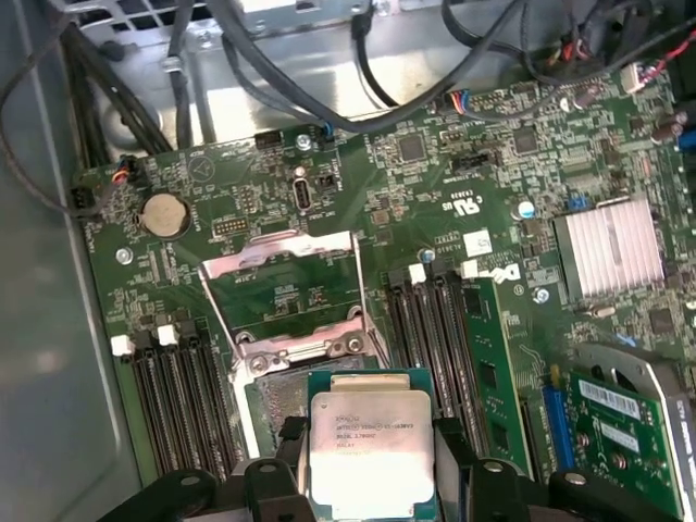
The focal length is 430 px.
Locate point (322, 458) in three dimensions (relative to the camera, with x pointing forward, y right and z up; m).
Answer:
(0.146, -0.008, -0.065)

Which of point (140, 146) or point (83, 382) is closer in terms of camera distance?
point (83, 382)

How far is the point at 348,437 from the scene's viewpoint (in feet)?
0.485

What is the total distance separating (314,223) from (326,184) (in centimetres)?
2.0

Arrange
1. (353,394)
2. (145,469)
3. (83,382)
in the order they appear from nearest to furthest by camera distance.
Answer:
(353,394) → (83,382) → (145,469)

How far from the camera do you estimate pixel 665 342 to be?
22.3 cm

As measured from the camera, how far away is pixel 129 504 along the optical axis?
3.70 inches

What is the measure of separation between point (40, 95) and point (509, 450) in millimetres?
267

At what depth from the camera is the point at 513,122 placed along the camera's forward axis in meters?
0.217

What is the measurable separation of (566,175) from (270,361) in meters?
0.174

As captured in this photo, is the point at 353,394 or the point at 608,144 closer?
the point at 353,394

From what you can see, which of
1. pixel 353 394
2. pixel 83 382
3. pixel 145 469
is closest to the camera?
pixel 353 394

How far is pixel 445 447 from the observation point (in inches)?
5.19

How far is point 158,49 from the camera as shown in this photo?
0.221 m

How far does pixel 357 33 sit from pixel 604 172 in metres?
0.145

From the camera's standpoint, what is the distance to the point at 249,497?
0.097 meters

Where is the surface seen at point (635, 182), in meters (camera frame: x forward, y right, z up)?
(0.222, 0.151, 0.043)

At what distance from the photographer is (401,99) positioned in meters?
0.226

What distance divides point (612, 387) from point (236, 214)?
17.8cm

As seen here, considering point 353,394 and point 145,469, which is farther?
point 145,469

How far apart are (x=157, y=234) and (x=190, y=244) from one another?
16mm

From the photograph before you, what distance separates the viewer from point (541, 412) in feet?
0.715

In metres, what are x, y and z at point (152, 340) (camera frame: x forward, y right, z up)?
(0.190, -0.085, -0.033)
